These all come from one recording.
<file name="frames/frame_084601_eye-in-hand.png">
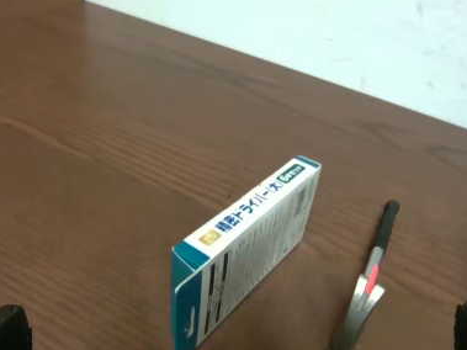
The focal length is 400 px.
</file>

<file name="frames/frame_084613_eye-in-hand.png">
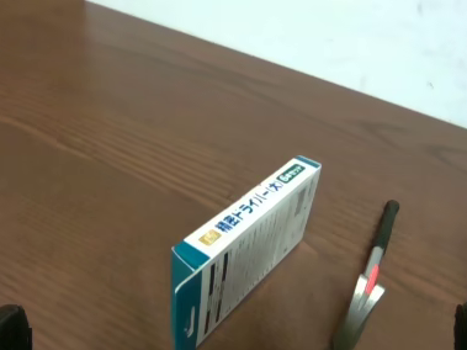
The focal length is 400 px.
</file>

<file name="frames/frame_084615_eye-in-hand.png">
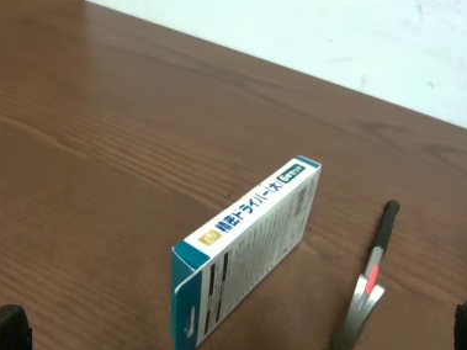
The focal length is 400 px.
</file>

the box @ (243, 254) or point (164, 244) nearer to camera box @ (243, 254)
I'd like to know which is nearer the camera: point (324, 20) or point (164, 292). point (164, 292)
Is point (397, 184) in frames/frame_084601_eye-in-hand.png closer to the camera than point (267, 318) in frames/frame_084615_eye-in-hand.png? no
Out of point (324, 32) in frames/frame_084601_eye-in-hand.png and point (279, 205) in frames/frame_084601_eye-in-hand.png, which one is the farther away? point (324, 32) in frames/frame_084601_eye-in-hand.png
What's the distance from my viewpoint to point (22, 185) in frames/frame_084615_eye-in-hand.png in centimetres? 33.9
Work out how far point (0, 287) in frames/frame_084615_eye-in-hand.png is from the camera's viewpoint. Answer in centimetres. 26.4
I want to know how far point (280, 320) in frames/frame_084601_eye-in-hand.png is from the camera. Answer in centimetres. 27.4
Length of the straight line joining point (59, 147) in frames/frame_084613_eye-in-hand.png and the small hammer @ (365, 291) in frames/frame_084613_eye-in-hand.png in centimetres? 29.9
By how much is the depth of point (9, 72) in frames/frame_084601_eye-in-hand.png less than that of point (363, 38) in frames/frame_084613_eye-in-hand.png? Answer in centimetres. 7.5
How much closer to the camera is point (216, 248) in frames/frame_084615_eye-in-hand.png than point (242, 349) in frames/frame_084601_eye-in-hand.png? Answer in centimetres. 4.0
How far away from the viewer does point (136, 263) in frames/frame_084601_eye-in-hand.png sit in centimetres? 29.5
